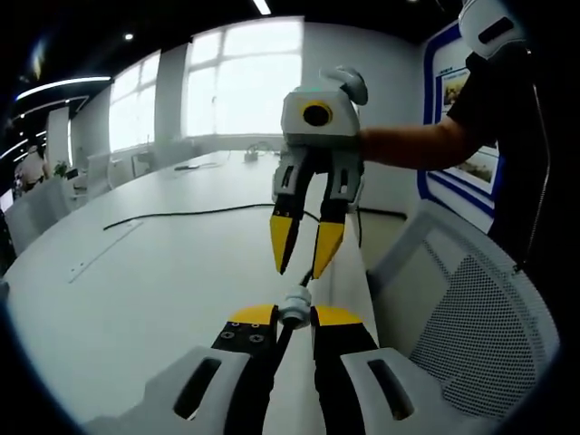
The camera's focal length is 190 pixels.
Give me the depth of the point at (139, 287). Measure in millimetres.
About 230 millimetres.
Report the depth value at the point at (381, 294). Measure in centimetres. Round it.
About 28 centimetres.
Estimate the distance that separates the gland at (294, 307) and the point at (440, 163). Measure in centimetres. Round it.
About 37 centimetres.
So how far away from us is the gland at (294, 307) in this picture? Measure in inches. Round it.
About 4 inches.
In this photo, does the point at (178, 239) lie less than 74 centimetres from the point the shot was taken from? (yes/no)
Yes.
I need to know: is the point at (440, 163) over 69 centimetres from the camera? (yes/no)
No.
